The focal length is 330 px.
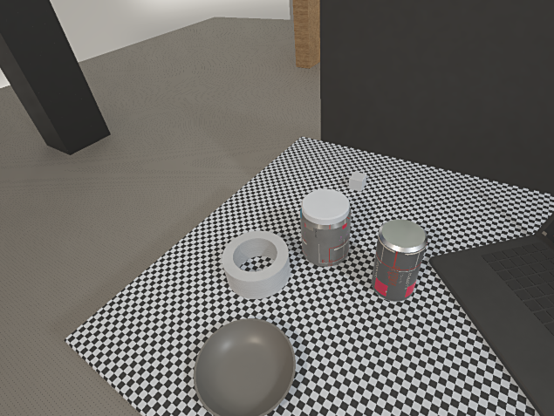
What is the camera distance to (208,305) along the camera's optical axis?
548 millimetres

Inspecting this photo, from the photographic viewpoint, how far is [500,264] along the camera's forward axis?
541 mm

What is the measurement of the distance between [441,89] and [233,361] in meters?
0.765

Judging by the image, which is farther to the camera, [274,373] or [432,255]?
[432,255]

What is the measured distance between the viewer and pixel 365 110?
3.123ft

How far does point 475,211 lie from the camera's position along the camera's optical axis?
2.165 ft

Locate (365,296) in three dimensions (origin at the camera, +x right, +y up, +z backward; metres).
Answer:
(0.144, -0.142, -0.534)

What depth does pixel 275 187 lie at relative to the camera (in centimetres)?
78.2

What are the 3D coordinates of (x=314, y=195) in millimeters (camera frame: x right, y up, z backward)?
(63, 21, -559)

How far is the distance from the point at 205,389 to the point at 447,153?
0.814 metres

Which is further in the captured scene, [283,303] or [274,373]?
[283,303]

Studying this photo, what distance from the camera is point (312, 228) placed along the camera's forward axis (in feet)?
1.743

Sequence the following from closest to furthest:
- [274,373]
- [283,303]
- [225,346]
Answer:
1. [274,373]
2. [225,346]
3. [283,303]

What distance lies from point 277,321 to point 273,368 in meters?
0.074

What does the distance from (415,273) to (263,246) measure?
0.257 meters

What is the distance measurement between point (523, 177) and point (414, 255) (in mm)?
577

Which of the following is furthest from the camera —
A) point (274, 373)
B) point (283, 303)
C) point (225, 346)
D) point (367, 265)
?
point (367, 265)

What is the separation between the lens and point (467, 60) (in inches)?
29.24

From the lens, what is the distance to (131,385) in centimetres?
45.9

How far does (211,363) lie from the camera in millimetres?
460

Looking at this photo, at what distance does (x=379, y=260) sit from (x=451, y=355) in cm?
15.6

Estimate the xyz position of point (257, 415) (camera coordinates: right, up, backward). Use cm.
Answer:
(-2.3, -24.6, -39.2)
